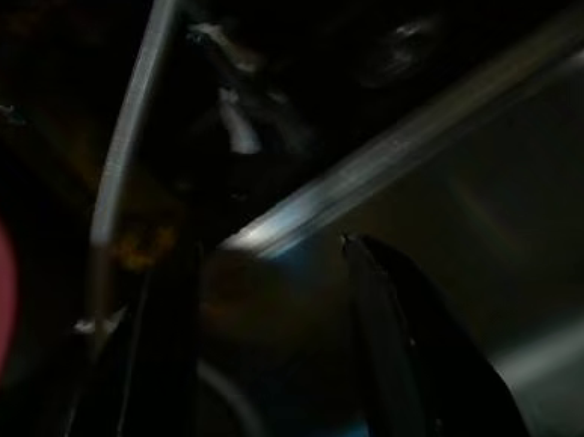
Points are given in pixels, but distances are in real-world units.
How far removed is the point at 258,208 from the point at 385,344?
38.2 centimetres

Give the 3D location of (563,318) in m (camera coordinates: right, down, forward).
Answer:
(0.197, 0.072, 0.472)

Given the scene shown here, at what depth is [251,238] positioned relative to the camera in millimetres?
466

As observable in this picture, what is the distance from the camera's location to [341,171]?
0.441 meters

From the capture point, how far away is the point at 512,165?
0.423m

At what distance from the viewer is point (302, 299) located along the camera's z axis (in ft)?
1.557

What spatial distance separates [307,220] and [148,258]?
14.8cm

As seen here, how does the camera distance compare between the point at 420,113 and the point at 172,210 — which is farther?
the point at 172,210

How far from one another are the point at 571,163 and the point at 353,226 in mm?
148

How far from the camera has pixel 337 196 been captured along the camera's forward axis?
44.3 centimetres

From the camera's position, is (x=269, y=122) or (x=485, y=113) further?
(x=269, y=122)

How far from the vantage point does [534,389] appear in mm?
464

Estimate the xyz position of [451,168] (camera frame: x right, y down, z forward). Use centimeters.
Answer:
(10.9, -3.6, 42.8)

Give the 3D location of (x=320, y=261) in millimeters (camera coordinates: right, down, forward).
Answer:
(21, 31, 462)

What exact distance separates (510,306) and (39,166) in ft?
1.265

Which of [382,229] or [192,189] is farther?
[192,189]

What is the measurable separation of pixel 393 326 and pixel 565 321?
43.4cm

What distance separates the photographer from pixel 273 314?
47.9 cm

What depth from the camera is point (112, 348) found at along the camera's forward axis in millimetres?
75

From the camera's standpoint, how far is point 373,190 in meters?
0.437
